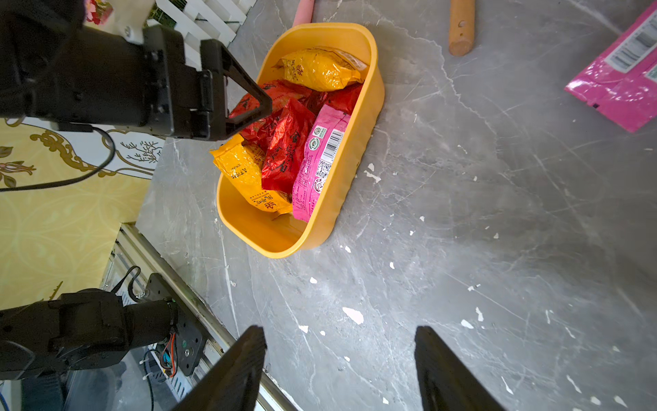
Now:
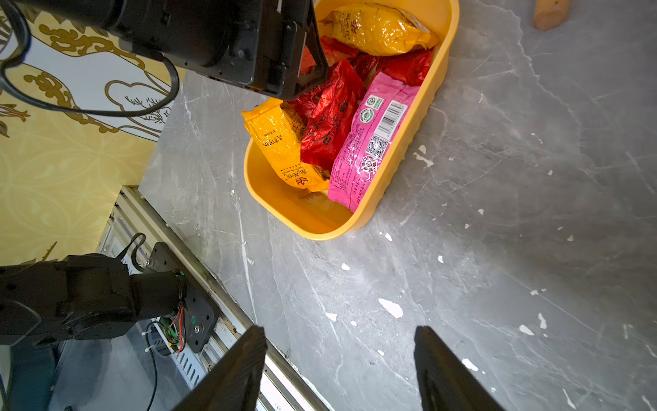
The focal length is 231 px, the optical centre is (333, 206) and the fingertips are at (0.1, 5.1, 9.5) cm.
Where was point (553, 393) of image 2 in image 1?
[493, 381]
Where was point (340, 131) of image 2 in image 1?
[296, 158]
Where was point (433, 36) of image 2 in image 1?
[362, 73]
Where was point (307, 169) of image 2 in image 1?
[273, 195]
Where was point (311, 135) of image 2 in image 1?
[268, 165]
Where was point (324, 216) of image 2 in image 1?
[291, 235]
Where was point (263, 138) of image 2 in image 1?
[231, 171]
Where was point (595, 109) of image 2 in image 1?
[506, 119]
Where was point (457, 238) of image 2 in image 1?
[404, 245]
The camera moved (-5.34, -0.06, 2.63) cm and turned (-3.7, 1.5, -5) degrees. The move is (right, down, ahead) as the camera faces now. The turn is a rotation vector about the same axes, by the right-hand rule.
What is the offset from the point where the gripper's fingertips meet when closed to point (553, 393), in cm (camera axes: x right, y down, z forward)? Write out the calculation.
Match in image 1: (493, 381)
Lens distortion: small
Without the rotation = (493, 381) rotated by (3.7, -1.5, 5) degrees = (463, 368)
Disparity in x = 463 - 553 = -90 px
Pixels from centre = 463 - 333 = 130 px
Depth = (focal length × move right - pixels from centre × move ahead) / disparity = (231 × (-5.34) - 130 × 2.63) / (-90) = (-1233.54 - 341.9) / (-90) = -1575.44 / (-90) = 17.5 cm
Right of the camera ≈ 16.7 cm
Down from the camera ≈ 13.3 cm
From the fingertips = (right, down, depth) - fingertips = (16.7, 13.3, 17.5) - (0.1, 5.1, 9.5) = (16.6, 8.2, 8.0) cm
If I closed now, would that point be between the fingertips? no
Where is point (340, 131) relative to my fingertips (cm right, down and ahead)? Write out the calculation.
Match in image 1: (296, 158)
Lens distortion: small
Without the rotation = (296, 158) rotated by (3.7, -1.5, 5) degrees = (294, 139)
Disparity in x = 294 - 340 = -46 px
Pixels from centre = 294 - 333 = -39 px
Depth = (focal length × move right - pixels from centre × move ahead) / disparity = (231 × (-5.34) - (-39) × 2.63) / (-46) = (-1233.54 - (-102.57)) / (-46) = -1130.97 / (-46) = 24.6 cm
Right of the camera ≈ 0.8 cm
Down from the camera ≈ -7.5 cm
From the fingertips = (right, down, depth) - fingertips = (0.8, -7.5, 24.6) - (0.1, 5.1, 9.5) = (0.7, -12.6, 15.1) cm
If I closed now, would that point be between the fingertips? no
